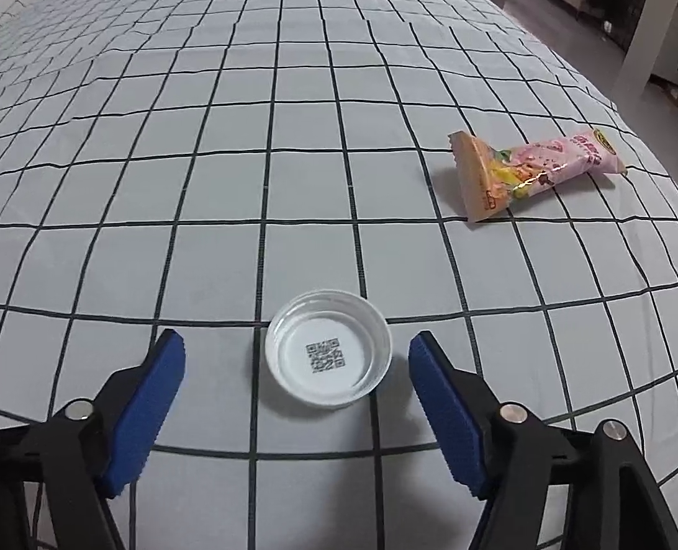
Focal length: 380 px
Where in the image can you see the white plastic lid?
(329, 357)
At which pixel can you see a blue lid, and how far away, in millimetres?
This photo doesn't show any blue lid.
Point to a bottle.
I can't tell, because I don't see any bottle.
